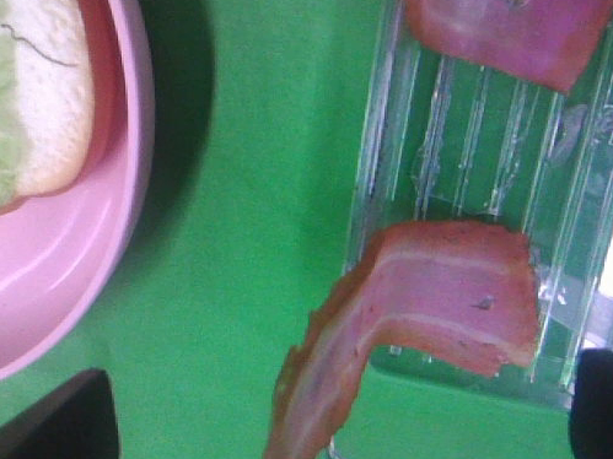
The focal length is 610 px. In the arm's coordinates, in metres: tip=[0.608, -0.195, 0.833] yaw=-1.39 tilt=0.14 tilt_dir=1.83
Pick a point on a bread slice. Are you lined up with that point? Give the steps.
Bread slice: pixel (43, 21)
Going straight down, the gripper lands at: (340, 360)
Offset right in the image ≈ -0.091 m
Offset up in the image ≈ 0.066 m
Image right, in the arm's axes = (cos(yaw), sin(yaw)) = (cos(-1.39), sin(-1.39)) = (0.180, -0.984)
Image up, in the arm's axes = (-sin(yaw), cos(yaw)) = (0.984, 0.180)
Move = offset right * image right + offset up * image up = -0.091 * (0.180, -0.984) + 0.066 * (0.984, 0.180) = (0.049, 0.101) m
New position = tip + move = (0.608, -0.195) + (0.049, 0.101) = (0.657, -0.094) m
Distance to move = sqrt(0.049^2 + 0.101^2) = 0.112 m
Lined up (within 0.02 m)? 0.112 >= 0.02, so no
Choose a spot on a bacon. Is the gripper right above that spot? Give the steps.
Bacon: pixel (532, 26)
Going straight down, the gripper lands at: (340, 360)
Offset right in the image ≈ 0.045 m
Offset up in the image ≈ 0.068 m
Image right, in the arm's axes = (cos(yaw), sin(yaw)) = (cos(-1.39), sin(-1.39)) = (0.180, -0.984)
Image up, in the arm's axes = (-sin(yaw), cos(yaw)) = (0.984, 0.180)
Move = offset right * image right + offset up * image up = 0.045 * (0.180, -0.984) + 0.068 * (0.984, 0.180) = (0.075, -0.032) m
New position = tip + move = (0.608, -0.195) + (0.075, -0.032) = (0.683, -0.227) m
Distance to move = sqrt(0.075^2 + (-0.032)^2) = 0.082 m
Lined up (within 0.02 m)? 0.082 >= 0.02, so no
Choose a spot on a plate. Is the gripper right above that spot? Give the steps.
Plate: pixel (25, 271)
Going straight down, the gripper lands at: (340, 360)
Offset right in the image ≈ -0.116 m
Offset up in the image ≈ -0.016 m, after correcting for the viewing angle (in raw pixels, the point is above the landing spot)
Image right, in the arm's axes = (cos(yaw), sin(yaw)) = (cos(-1.39), sin(-1.39)) = (0.180, -0.984)
Image up, in the arm's axes = (-sin(yaw), cos(yaw)) = (0.984, 0.180)
Move = offset right * image right + offset up * image up = -0.116 * (0.180, -0.984) + (-0.016) * (0.984, 0.180) = (-0.037, 0.111) m
New position = tip + move = (0.608, -0.195) + (-0.037, 0.111) = (0.571, -0.084) m
Distance to move = sqrt((-0.037)^2 + 0.111^2) = 0.117 m
Lined up (within 0.02 m)? 0.117 >= 0.02, so no
